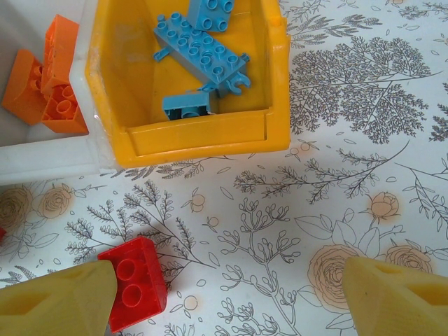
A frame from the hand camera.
> Pretend the robot grabs the red block at [141, 299] and brings it to the big blue brick at [211, 62]. Does the gripper carry it left or right in the frame?
a) right
b) left
a) right
> State whether the yellow bin at [129, 84] appears to the left or right of the gripper in the photo.
a) left
b) right
a) left
> Is the Euclidean distance from the gripper fingertips to the small blue brick at [208, 15] at most 0.11 meters?
a) Yes
b) No
b) No
> Hey, if I want the gripper to line up with the red block at [141, 299], should it head down or up in the picture?
a) down
b) up
a) down
